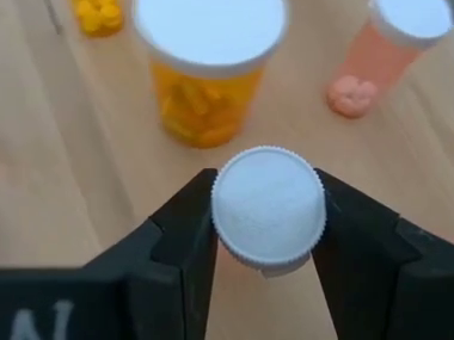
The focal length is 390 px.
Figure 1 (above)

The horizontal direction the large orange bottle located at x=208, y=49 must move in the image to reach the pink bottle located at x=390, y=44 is right.
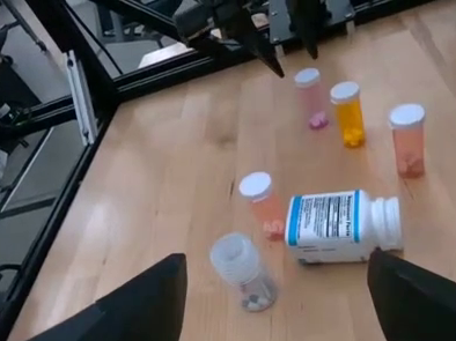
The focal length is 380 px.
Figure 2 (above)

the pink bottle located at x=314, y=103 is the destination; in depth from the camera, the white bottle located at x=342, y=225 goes farther
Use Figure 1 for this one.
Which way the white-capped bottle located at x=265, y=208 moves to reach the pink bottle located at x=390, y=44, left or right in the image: right.
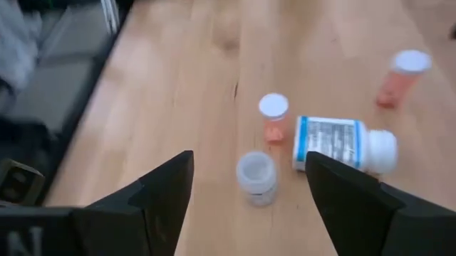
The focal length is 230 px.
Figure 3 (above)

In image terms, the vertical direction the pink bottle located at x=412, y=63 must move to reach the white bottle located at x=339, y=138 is down.
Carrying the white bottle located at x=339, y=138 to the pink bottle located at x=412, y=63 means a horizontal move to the right in the frame.
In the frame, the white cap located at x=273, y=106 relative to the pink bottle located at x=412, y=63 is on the left.
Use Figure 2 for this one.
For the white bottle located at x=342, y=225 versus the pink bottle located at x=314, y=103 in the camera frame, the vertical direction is down.
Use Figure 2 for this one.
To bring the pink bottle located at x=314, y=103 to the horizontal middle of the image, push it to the left.
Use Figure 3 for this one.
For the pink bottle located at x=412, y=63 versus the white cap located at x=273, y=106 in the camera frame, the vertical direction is up.
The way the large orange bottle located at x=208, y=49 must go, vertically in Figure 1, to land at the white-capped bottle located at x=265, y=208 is down.
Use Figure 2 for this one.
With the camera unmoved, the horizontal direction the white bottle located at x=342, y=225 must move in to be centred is left.
